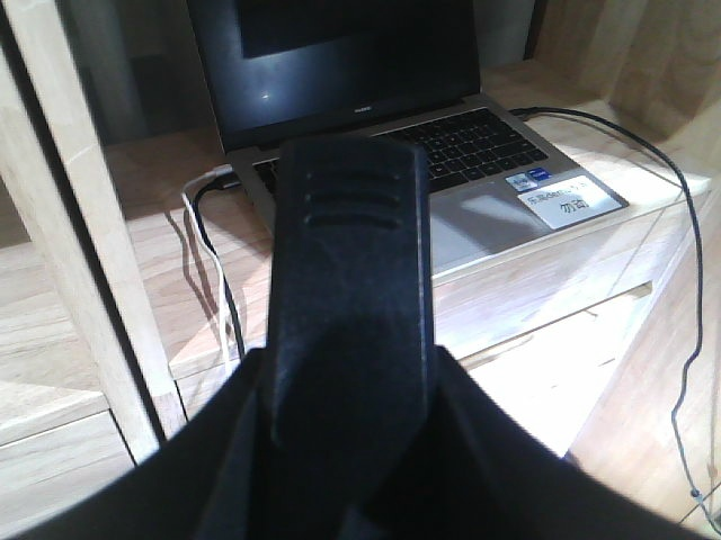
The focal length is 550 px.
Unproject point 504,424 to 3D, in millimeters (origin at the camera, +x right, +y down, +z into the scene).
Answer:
(24, 28, 87)

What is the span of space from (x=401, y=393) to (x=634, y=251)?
0.575 m

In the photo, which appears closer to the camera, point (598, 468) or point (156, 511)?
point (156, 511)

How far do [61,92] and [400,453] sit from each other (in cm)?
22.3

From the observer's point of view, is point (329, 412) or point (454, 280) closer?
point (329, 412)

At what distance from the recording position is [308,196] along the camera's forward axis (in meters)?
0.107

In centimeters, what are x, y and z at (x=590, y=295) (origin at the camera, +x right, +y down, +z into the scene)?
(26.8, 5.3, 61.3)

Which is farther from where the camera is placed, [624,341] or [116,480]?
[624,341]

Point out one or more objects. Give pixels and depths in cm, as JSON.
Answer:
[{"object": "stapler", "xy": [352, 259], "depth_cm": 10.3}]

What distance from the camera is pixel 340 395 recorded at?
9.6 cm

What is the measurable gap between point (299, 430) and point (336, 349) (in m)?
0.015

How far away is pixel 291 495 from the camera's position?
0.299 feet

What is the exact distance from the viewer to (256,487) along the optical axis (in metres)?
0.092

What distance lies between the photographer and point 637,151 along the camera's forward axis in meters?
0.592

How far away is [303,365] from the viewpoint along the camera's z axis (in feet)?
0.318

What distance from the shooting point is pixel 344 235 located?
10.5 centimetres

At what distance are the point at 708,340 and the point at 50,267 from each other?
74.0 centimetres

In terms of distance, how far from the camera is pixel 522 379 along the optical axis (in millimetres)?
668
